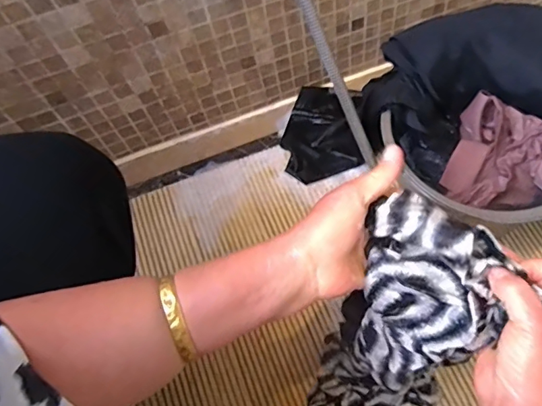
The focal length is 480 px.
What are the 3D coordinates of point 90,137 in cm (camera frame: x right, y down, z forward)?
(-27.6, -10.3, 80.0)

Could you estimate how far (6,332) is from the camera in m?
0.31

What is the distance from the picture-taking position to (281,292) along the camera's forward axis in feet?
1.14

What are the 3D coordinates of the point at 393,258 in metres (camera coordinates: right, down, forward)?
(0.094, 0.042, 0.357)

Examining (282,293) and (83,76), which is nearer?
(282,293)

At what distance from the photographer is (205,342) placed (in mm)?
347

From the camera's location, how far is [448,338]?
360 mm

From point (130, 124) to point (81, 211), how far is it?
375 millimetres

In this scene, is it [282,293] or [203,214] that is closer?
[282,293]

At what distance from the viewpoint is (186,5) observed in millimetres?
665

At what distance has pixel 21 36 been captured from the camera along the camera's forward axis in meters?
0.63

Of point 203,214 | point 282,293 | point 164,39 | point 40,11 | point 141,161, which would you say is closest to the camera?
point 282,293

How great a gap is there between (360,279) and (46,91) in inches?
21.10

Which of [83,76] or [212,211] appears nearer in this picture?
[83,76]

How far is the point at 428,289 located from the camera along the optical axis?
1.166ft

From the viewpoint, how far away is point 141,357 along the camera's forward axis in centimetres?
32.7

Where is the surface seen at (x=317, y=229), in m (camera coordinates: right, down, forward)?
(0.035, 0.019, 0.351)

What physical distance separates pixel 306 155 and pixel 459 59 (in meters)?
0.28

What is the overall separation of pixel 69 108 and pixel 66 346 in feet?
1.66

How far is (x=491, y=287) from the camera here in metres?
0.34

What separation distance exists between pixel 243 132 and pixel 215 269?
1.773 ft

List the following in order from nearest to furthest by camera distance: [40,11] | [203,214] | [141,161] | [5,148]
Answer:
1. [5,148]
2. [40,11]
3. [203,214]
4. [141,161]

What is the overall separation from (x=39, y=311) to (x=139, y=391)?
0.08 metres
